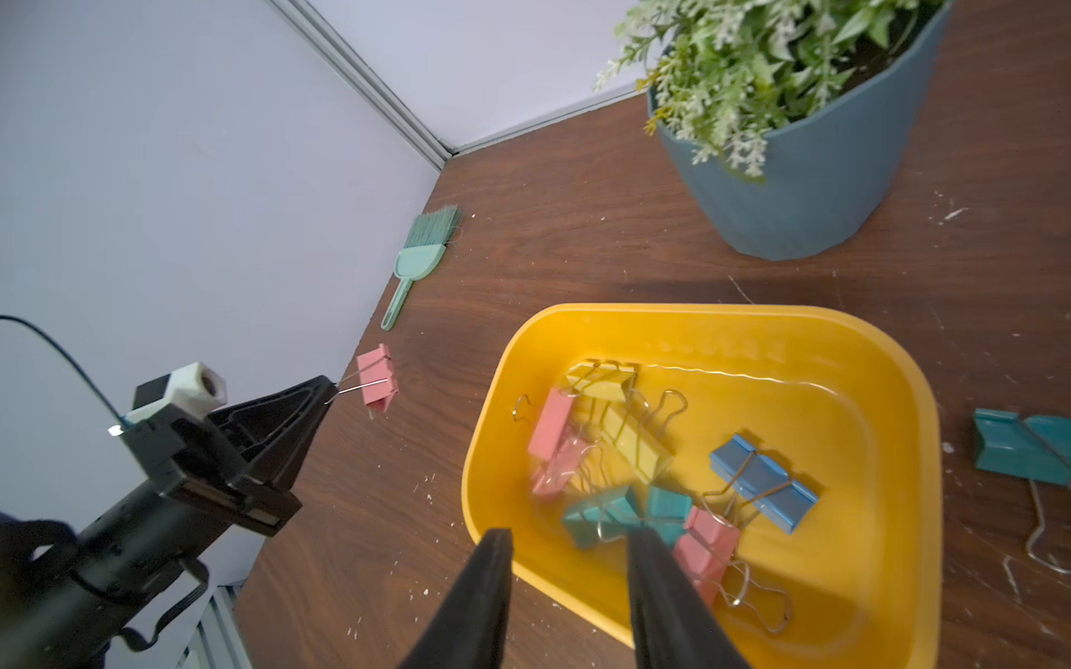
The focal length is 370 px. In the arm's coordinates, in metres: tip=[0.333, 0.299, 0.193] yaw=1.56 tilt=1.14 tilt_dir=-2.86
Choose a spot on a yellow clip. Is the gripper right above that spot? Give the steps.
Yellow clip: at (645, 454)
Going straight down, the gripper lands at: (708, 584)
Error right in the picture ≈ -0.026 m
Error up in the picture ≈ 0.071 m
Picture right, in the arm's axes = (cos(yaw), sin(yaw)) = (cos(1.56), sin(1.56)) = (0.011, 1.000)
Picture up, in the arm's axes = (-sin(yaw), cos(yaw)) = (-1.000, 0.011)
Move = error right * picture right + error up * picture up = -0.026 * (0.011, 1.000) + 0.071 * (-1.000, 0.011) = (-0.071, -0.025) m
Goal = tip + move = (0.333, 0.299) + (-0.071, -0.025) = (0.262, 0.274) m
Distance to move = sqrt((-0.071)^2 + (-0.025)^2) = 0.075 m
Lined up (within 0.02 m)? 0.075 >= 0.02, so no
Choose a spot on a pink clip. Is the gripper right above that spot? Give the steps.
Pink clip: at (704, 549)
Going straight down, the gripper lands at: (708, 584)
Error right in the picture ≈ 0.002 m
Error up in the picture ≈ 0.016 m
Picture right, in the arm's axes = (cos(yaw), sin(yaw)) = (cos(1.56), sin(1.56)) = (0.011, 1.000)
Picture up, in the arm's axes = (-sin(yaw), cos(yaw)) = (-1.000, 0.011)
Move = error right * picture right + error up * picture up = 0.002 * (0.011, 1.000) + 0.016 * (-1.000, 0.011) = (-0.016, 0.002) m
Goal = tip + move = (0.333, 0.299) + (-0.016, 0.002) = (0.317, 0.301) m
Distance to move = sqrt((-0.016)^2 + 0.002^2) = 0.016 m
Lined up (within 0.02 m)? 0.016 < 0.02, so yes
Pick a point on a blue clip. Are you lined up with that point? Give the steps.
Blue clip: at (760, 479)
Going straight down, the gripper lands at: (708, 584)
Error right in the picture ≈ 0.038 m
Error up in the picture ≈ 0.048 m
Picture right, in the arm's axes = (cos(yaw), sin(yaw)) = (cos(1.56), sin(1.56)) = (0.011, 1.000)
Picture up, in the arm's axes = (-sin(yaw), cos(yaw)) = (-1.000, 0.011)
Move = error right * picture right + error up * picture up = 0.038 * (0.011, 1.000) + 0.048 * (-1.000, 0.011) = (-0.048, 0.039) m
Goal = tip + move = (0.333, 0.299) + (-0.048, 0.039) = (0.285, 0.338) m
Distance to move = sqrt((-0.048)^2 + 0.039^2) = 0.062 m
Lined up (within 0.02 m)? 0.062 >= 0.02, so no
